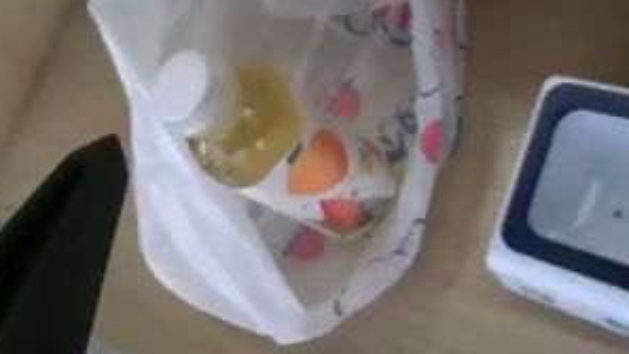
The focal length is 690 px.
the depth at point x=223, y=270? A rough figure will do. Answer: 41 centimeters.
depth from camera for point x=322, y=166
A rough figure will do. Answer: 38 centimeters.
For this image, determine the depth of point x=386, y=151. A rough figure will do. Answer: 47 centimeters.
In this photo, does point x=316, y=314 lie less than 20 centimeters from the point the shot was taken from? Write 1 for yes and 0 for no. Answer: 0
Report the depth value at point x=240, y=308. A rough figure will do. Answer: 42 centimeters.
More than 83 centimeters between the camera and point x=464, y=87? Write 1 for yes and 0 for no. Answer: 0
